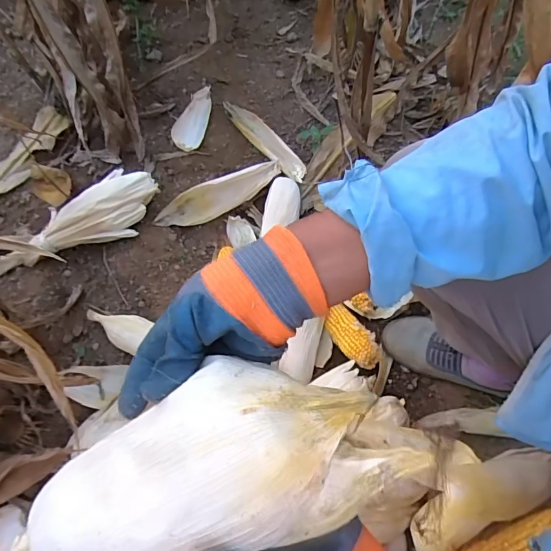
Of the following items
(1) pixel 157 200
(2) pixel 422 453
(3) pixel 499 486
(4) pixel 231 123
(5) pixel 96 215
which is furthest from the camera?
(4) pixel 231 123

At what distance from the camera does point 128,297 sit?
743 mm

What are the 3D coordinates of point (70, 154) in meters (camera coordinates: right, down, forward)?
(-0.451, -0.270, 0.892)

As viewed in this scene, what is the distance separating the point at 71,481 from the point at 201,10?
1.07 meters

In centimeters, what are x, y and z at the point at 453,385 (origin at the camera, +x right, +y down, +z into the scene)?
(28.6, 17.3, 65.8)

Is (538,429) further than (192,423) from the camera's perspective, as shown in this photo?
Yes

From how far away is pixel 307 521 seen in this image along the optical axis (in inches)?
8.66

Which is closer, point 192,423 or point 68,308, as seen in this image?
point 192,423

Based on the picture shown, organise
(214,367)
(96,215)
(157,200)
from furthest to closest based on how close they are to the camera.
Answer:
1. (157,200)
2. (96,215)
3. (214,367)

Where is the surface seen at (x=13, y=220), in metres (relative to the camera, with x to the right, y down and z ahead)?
(-0.528, -0.115, 0.832)

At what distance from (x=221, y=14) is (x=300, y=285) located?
3.462 ft

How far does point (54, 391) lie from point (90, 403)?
0.861 feet

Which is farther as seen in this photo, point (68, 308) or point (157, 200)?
point (157, 200)

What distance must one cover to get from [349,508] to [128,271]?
24.61 inches

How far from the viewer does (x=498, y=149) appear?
262mm

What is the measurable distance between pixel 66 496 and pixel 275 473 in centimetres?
15.0

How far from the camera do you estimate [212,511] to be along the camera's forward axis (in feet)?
0.74

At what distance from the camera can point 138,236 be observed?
77.0 centimetres

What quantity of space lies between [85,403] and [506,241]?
637mm

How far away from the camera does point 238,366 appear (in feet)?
0.85

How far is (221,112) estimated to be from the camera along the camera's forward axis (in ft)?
3.00

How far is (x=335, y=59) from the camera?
59.3 cm

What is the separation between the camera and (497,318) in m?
0.38
